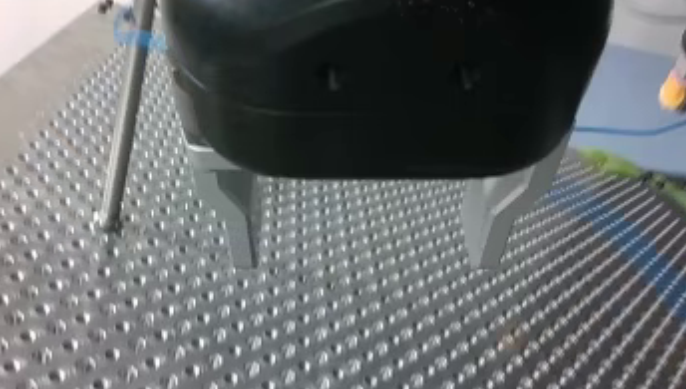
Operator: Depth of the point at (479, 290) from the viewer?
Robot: 471 mm
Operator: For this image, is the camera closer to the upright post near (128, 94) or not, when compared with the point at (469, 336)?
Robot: yes
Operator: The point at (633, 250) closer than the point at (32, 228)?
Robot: no
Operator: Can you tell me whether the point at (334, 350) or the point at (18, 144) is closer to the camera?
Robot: the point at (334, 350)
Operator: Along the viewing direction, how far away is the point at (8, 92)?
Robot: 482 mm
